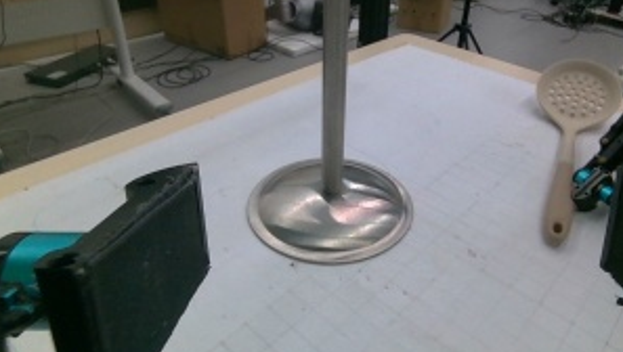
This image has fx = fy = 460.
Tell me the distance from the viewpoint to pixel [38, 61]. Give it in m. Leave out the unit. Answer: 2.197
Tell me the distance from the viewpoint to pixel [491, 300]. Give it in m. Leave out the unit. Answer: 0.325
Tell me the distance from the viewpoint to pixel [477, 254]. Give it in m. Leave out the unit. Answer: 0.364
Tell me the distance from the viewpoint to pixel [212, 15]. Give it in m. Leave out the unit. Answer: 2.221
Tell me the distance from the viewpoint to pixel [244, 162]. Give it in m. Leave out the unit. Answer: 0.476
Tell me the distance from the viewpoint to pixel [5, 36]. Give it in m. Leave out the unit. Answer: 1.702
